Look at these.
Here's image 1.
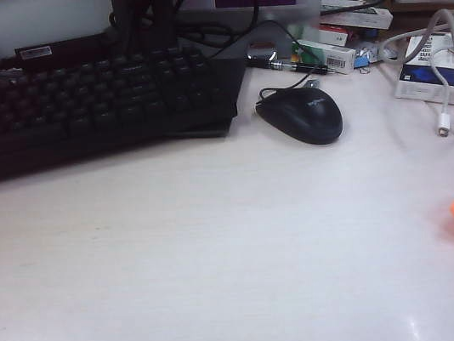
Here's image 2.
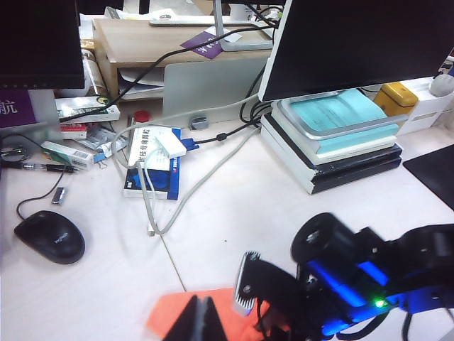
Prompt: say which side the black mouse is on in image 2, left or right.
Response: left

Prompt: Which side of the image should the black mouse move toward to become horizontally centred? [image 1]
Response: left

